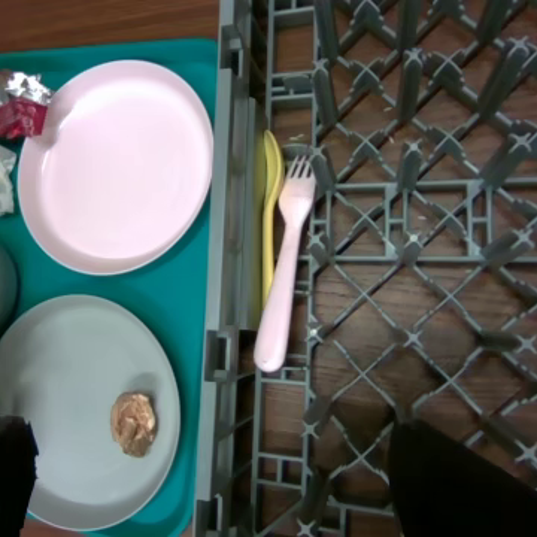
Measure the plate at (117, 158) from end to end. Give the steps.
Real size ~ 18.7 cm
Endpoints: (59, 262), (176, 75)
Apparent size = sqrt((176 - 59)**2 + (262 - 75)**2) = 221 px
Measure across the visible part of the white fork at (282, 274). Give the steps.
Real size ~ 15.5 cm
Endpoints: (265, 370), (304, 157)
Apparent size = sqrt((304 - 265)**2 + (370 - 157)**2) = 217 px
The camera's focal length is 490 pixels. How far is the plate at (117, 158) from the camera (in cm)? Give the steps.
Distance = focal length * real size / apparent size = 490 * 18.7 / 221 = 41.5 cm
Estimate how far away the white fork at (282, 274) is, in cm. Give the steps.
Distance = focal length * real size / apparent size = 490 * 15.5 / 217 = 35.0 cm
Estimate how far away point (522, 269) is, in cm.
31.4
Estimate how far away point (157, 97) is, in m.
0.41
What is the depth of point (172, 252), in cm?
40.2
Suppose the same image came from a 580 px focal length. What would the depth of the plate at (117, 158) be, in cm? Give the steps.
Distance = focal length * real size / apparent size = 580 * 18.7 / 221 = 49.1 cm
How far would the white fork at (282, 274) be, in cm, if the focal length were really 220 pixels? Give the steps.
Distance = focal length * real size / apparent size = 220 * 15.5 / 217 = 15.7 cm
